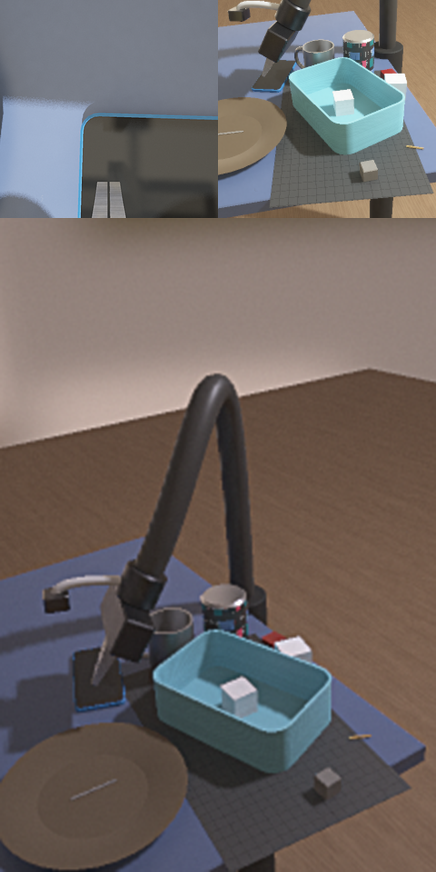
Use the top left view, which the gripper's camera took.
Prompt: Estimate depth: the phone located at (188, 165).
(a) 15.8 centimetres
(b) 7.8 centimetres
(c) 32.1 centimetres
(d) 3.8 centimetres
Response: a

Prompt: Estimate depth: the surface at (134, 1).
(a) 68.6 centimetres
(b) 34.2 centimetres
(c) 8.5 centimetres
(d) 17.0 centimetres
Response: d

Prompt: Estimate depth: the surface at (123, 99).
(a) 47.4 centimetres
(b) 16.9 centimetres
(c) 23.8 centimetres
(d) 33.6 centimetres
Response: b

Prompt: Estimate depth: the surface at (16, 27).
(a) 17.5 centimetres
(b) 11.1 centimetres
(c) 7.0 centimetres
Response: a

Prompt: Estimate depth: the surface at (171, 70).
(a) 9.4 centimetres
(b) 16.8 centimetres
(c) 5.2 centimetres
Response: b

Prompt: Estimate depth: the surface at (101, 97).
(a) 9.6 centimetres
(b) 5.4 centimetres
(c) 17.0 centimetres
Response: c

